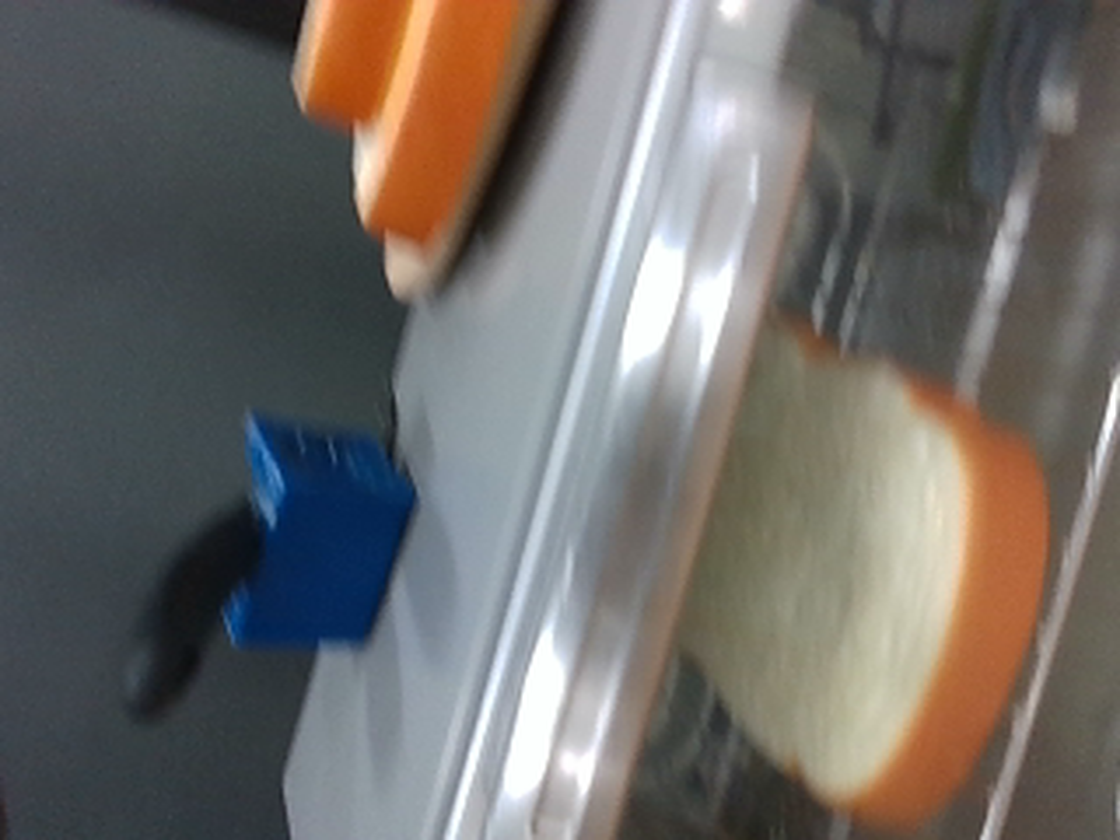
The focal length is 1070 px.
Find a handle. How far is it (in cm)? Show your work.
Pixel: (180, 617)
Opposite edges: (154, 590), (215, 625)
Size in the image = √((215 - 154)² + (625 - 590)²) = 70 px
Actual size ≈ 1.5 cm
Depth = focal length · actual size / size in the image = 1070 · 1.5 / 70 = 22.9 cm
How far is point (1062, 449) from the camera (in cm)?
24.4
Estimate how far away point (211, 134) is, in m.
0.484
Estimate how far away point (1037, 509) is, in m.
0.234
